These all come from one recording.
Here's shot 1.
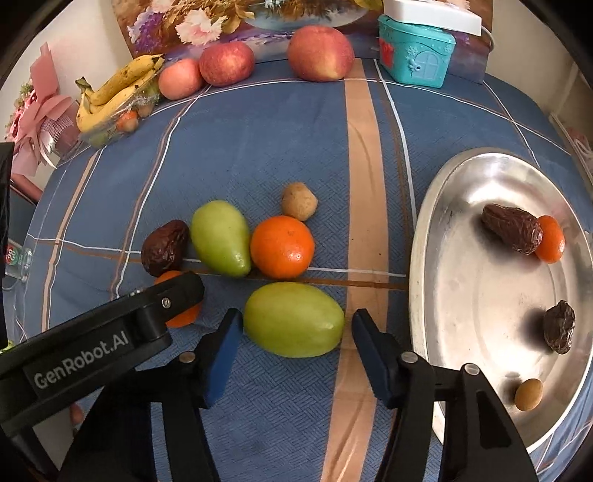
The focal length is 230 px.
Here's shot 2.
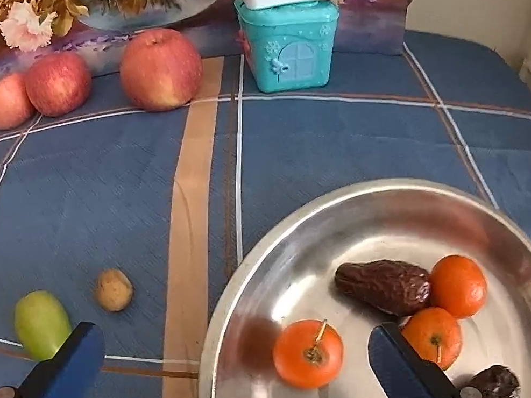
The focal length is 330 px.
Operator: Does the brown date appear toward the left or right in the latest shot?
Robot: Right.
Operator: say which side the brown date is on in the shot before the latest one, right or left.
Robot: Left.
